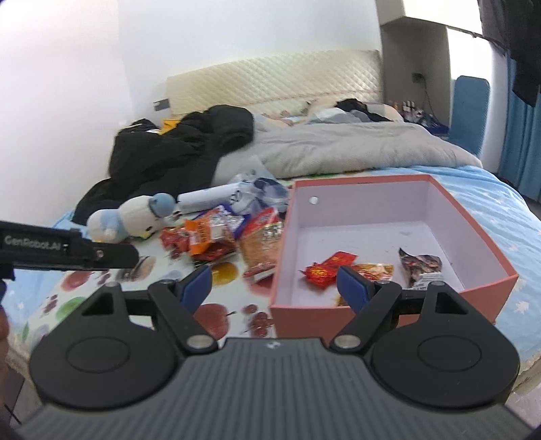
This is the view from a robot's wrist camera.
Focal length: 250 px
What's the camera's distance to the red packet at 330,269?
Looks like 409 mm.
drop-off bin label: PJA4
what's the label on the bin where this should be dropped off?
the drop-off bin is labelled PJA4.
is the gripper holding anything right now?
no, nothing
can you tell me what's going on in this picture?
a black gripper is in front of an open bin with a few snack-style packets in it, with more packets on a patterned cloth to the left and a messy bed behind.
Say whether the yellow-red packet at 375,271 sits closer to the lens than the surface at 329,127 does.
Yes
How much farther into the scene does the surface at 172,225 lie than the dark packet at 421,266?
About 323 mm further away.
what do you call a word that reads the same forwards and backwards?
a palindrome
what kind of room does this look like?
it looks like a bedroom, with a padded headboard and rumpled bedding at the back.
